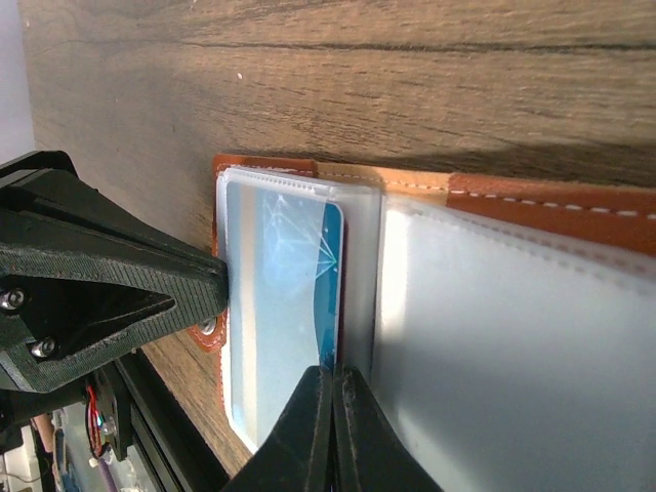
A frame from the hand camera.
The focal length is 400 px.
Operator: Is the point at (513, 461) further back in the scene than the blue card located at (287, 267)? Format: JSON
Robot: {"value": false}
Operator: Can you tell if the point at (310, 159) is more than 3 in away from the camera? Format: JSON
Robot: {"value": true}
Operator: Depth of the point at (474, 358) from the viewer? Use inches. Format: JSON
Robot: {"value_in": 2.9}
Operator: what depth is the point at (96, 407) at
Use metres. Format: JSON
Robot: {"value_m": 0.344}
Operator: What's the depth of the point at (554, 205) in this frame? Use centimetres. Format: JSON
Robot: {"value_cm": 6.2}
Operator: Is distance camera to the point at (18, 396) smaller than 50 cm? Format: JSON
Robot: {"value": true}
